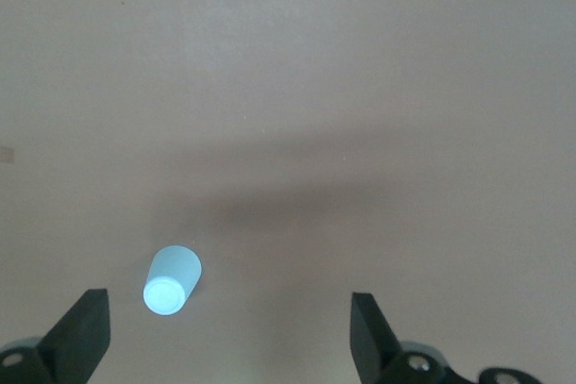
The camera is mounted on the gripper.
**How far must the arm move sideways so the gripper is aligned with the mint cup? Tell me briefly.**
About 10.2 centimeters left.

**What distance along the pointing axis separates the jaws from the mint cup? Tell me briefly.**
Something like 37.8 centimeters.

